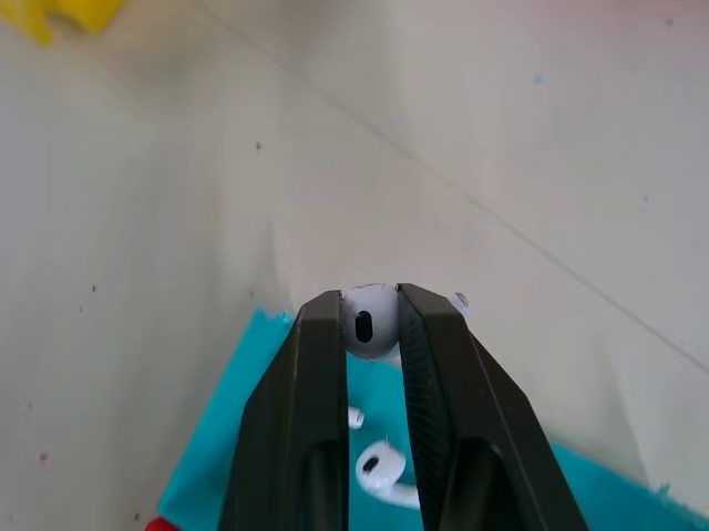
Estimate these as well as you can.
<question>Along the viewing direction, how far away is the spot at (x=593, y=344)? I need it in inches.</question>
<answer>Close to 6.9 in.</answer>
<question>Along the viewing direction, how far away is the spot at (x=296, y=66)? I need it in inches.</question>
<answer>Close to 8.9 in.</answer>
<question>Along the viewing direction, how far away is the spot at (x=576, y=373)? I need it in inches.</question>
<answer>Close to 6.9 in.</answer>
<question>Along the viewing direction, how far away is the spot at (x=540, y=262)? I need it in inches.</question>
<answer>Close to 7.4 in.</answer>
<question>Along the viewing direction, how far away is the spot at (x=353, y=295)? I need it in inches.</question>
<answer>Close to 3.6 in.</answer>
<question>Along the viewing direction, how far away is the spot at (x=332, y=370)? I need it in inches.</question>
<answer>Close to 2.6 in.</answer>
